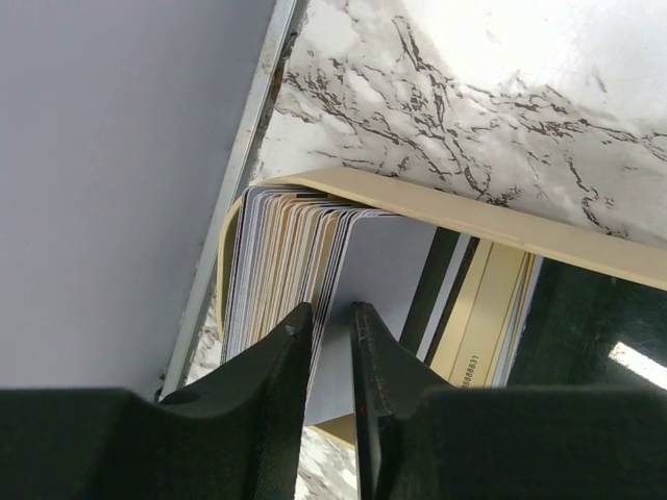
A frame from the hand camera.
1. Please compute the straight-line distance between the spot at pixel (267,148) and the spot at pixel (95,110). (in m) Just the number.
0.069
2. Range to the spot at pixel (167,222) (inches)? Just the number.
9.6
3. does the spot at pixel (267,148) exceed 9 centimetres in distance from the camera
yes
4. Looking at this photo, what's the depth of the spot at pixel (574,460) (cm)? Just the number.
3.0
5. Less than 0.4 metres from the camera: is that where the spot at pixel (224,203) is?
yes
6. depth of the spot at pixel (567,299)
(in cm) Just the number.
15.6
